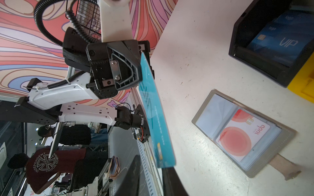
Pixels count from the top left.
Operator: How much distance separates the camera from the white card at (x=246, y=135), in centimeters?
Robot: 21.5 centimeters
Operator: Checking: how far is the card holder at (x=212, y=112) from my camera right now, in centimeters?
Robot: 28.0 centimeters
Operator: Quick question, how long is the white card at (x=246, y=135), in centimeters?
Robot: 8.5 centimeters
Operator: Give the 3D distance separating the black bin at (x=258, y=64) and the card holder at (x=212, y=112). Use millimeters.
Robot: 127 millimeters
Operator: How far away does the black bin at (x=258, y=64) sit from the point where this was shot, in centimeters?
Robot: 20.4 centimeters
